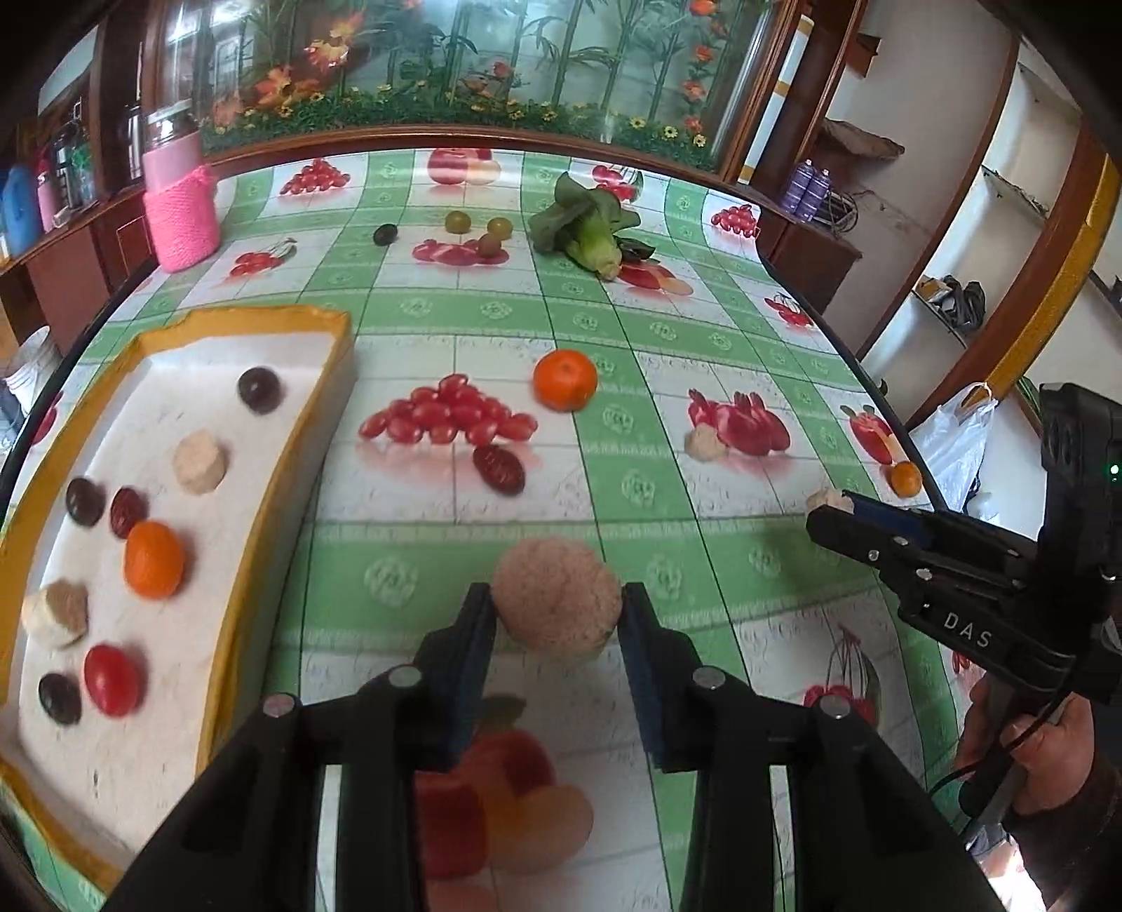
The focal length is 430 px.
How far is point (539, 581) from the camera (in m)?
0.112
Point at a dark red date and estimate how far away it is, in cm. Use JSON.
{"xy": [498, 469], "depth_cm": 21.5}
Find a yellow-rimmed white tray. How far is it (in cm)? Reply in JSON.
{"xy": [211, 393], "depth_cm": 20.0}
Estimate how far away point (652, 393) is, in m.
0.277
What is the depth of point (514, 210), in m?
0.428
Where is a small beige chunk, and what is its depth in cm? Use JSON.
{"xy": [700, 443], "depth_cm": 24.4}
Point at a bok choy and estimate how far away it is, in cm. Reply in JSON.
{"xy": [590, 229], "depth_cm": 34.2}
